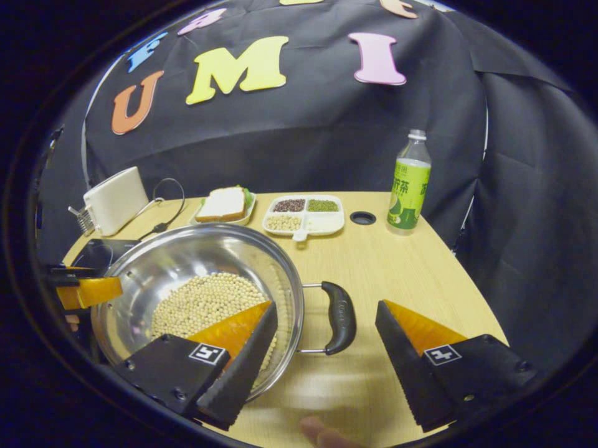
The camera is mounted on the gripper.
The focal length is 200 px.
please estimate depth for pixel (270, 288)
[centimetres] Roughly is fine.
23 cm.
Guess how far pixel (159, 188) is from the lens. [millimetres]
640 mm.
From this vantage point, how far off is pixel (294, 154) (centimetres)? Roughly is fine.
61 cm.
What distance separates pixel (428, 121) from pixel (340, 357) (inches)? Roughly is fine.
29 in.
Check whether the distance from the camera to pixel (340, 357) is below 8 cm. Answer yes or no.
No.
